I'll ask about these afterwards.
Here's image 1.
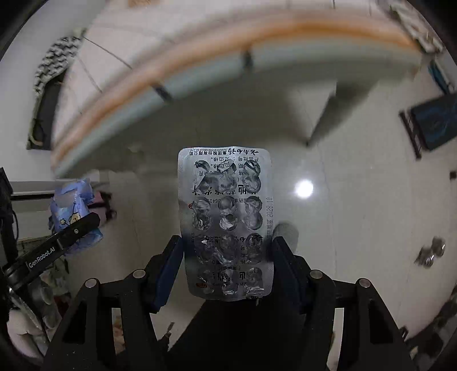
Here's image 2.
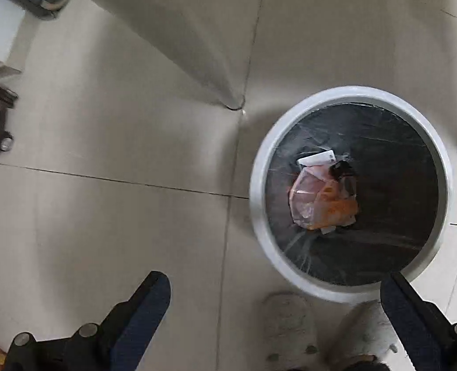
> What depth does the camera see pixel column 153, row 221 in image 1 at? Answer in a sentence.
In camera coordinates, pixel column 153, row 221 in image 1 has a depth of 32.6 in.
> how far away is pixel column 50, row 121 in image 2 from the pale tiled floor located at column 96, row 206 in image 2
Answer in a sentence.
The 3D distance between the pale tiled floor located at column 96, row 206 in image 2 and pixel column 50, row 121 in image 2 comes to 9.2 in.
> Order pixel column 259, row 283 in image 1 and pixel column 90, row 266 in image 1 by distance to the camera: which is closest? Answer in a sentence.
Between pixel column 259, row 283 in image 1 and pixel column 90, row 266 in image 1, the lens is nearest to pixel column 259, row 283 in image 1.
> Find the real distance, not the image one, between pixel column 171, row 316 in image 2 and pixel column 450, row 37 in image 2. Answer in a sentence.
A string stretched from pixel column 171, row 316 in image 2 to pixel column 450, row 37 in image 2 would measure 30.4 in.
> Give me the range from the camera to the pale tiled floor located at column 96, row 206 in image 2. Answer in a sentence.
The scene depth at the pale tiled floor located at column 96, row 206 in image 2 is 19.0 in.
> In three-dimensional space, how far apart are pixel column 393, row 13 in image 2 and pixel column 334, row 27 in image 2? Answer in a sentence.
Pixel column 393, row 13 in image 2 and pixel column 334, row 27 in image 2 sit about 5.2 in from each other.
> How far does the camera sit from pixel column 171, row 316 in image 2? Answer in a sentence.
From the lens, pixel column 171, row 316 in image 2 is about 18.0 in away.
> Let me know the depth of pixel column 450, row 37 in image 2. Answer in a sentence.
The range from the camera to pixel column 450, row 37 in image 2 is 13.3 in.
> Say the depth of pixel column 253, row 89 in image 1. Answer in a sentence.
Pixel column 253, row 89 in image 1 is at a depth of 29.7 in.
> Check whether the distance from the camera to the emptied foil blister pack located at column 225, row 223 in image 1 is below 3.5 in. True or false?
false
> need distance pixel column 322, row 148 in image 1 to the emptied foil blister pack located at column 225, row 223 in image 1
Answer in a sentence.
Pixel column 322, row 148 in image 1 and the emptied foil blister pack located at column 225, row 223 in image 1 are 31.9 in apart.
